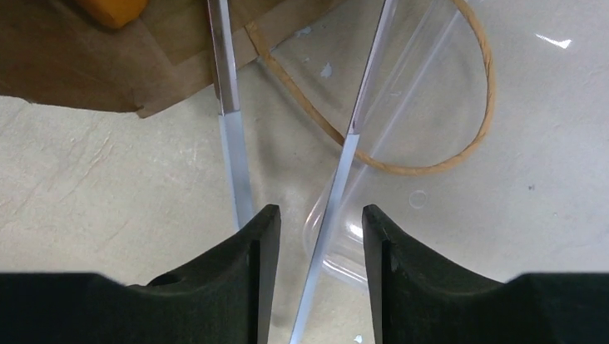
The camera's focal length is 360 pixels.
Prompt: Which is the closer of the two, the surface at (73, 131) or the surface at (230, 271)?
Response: surface at (230, 271)

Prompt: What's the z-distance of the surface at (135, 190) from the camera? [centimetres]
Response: 20.1

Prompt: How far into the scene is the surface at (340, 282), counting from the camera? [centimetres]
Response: 21.3

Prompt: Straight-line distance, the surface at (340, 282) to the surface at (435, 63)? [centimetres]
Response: 13.3

